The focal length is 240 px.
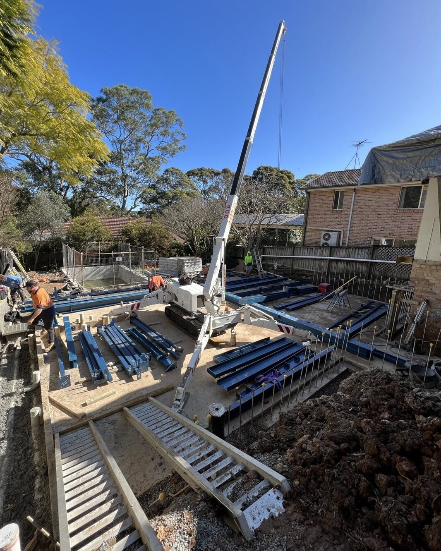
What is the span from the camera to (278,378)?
14.6ft

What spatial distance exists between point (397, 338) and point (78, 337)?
28.0 ft

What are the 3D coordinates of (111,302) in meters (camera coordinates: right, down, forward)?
(-3.94, 0.96, 8.79)

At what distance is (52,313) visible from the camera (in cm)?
586

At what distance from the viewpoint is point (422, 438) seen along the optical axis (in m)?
2.28

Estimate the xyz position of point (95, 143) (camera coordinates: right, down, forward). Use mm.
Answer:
(-5105, -5398, 9891)

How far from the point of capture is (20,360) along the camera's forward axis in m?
5.77

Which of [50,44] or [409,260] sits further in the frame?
[50,44]

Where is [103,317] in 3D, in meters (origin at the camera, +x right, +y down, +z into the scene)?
(-3.57, 1.27, 7.40)

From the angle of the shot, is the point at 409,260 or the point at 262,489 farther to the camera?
the point at 409,260

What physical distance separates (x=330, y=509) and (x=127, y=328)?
624cm

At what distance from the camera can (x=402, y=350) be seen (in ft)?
19.5

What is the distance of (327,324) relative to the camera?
25.6ft

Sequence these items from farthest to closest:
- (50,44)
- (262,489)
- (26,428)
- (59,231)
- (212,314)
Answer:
(59,231) > (50,44) > (212,314) > (26,428) > (262,489)

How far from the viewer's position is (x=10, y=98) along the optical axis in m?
8.10

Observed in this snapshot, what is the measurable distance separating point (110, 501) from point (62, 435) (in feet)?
5.96

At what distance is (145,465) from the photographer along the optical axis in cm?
315

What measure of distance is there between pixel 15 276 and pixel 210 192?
15.8 metres

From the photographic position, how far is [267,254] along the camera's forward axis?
51.0 feet

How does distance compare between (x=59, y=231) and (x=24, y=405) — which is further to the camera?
(x=59, y=231)

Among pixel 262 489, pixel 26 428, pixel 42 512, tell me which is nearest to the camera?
pixel 262 489

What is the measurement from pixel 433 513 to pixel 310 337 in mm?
4052

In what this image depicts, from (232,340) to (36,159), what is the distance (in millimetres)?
25993
